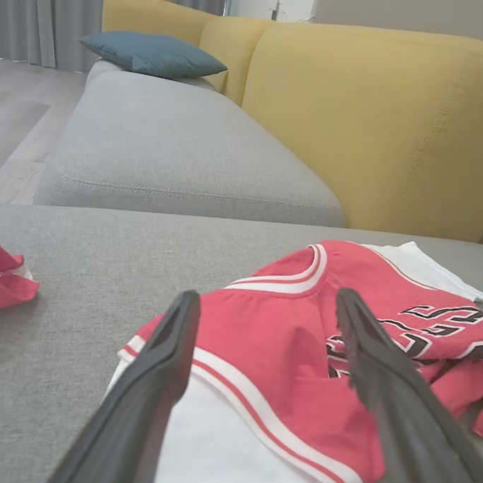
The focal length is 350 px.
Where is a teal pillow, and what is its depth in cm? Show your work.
Pixel: (156, 55)
Endpoints: (82, 40), (226, 69)
Span in the image = √((226 − 82)² + (69 − 40)²) = 147 px
Real span ≈ 64.8 cm
Depth = focal length × real span ÷ span in the image = 350 × 64.8 ÷ 147 = 154.3 cm
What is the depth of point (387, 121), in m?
0.673
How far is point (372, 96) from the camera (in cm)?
71.8
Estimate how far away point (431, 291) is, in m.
0.343
